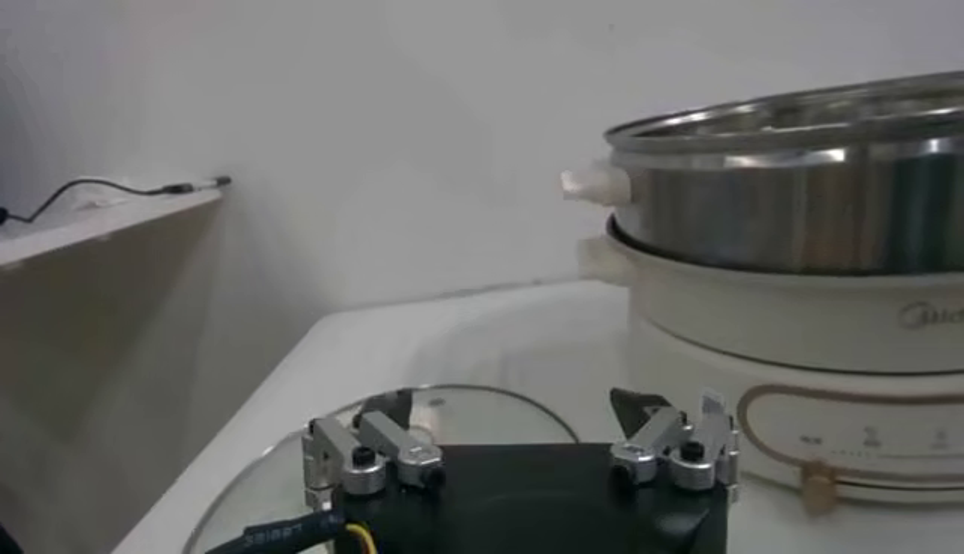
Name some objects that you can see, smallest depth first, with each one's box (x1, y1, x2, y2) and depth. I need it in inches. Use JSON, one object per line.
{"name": "stainless steel steamer pot", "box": [606, 72, 964, 275], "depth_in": 8.8}
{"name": "white electric cooker", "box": [563, 74, 964, 513], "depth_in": 9.9}
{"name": "glass pot lid", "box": [184, 385, 578, 554], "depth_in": 15.1}
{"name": "white shelf", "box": [0, 190, 221, 268], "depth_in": 16.8}

